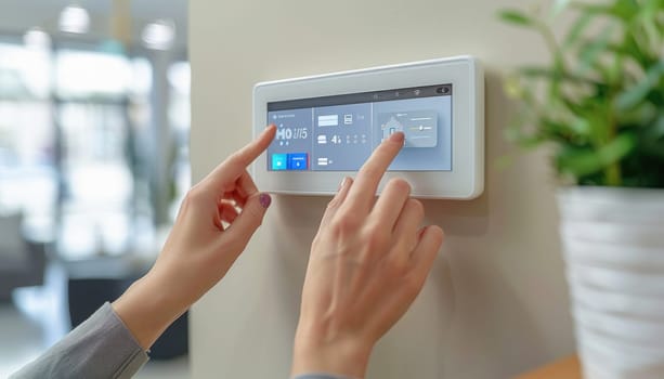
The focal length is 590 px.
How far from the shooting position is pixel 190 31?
2.73 ft

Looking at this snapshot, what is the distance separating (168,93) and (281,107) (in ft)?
18.3

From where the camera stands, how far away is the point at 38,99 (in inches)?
205

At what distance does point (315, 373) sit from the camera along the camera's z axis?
0.41m

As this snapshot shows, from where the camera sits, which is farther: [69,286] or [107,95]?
[107,95]

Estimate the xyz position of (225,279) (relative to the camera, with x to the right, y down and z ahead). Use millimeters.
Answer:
(-142, 121, 786)

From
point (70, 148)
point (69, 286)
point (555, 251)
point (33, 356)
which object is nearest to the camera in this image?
point (555, 251)

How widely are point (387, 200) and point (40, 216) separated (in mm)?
5247

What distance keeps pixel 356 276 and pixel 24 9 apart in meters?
5.74

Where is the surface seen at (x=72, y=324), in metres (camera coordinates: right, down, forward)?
(-1.40, 0.73, 3.16)

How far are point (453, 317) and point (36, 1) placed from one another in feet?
18.1

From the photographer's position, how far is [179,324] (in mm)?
2908

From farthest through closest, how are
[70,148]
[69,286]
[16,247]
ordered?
[70,148], [16,247], [69,286]

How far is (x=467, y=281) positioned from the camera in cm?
55

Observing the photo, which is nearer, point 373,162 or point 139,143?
point 373,162

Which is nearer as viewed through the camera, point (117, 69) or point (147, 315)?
point (147, 315)

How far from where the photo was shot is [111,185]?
5.55m

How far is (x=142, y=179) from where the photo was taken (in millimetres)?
5680

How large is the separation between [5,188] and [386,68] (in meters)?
5.26

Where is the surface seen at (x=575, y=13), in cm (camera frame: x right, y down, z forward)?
(20, -14, 47)

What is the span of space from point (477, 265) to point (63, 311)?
4.67m

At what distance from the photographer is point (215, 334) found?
81cm

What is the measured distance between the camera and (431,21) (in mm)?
564
